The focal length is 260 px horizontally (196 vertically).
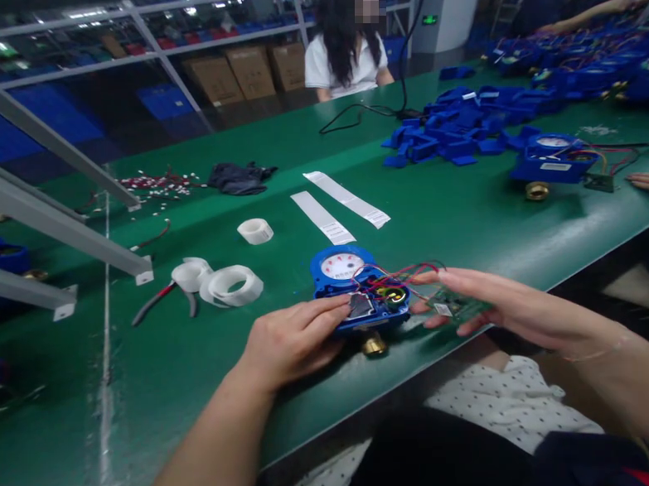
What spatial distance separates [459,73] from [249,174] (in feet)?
3.790

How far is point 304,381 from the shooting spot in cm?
30.5

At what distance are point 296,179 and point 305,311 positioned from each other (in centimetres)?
52.8

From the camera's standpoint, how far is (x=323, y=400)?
0.992 feet

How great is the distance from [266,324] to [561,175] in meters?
0.594

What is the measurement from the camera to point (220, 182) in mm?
663

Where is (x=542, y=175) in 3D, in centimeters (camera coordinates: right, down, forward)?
(40.3, -16.7, 45.0)

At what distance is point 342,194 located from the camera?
0.589 m

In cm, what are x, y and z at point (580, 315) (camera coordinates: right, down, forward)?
(20.7, 7.7, 20.0)

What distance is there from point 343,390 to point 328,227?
34.5cm

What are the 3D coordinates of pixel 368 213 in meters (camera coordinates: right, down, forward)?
(0.091, -0.082, 0.524)

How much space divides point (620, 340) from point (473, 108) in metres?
0.824

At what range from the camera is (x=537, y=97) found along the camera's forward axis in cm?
71.1

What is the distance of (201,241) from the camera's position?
1.885 ft

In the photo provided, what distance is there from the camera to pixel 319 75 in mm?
1213

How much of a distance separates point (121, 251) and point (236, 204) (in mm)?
266

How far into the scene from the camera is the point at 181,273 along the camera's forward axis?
45.1cm

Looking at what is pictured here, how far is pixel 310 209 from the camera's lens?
0.572m
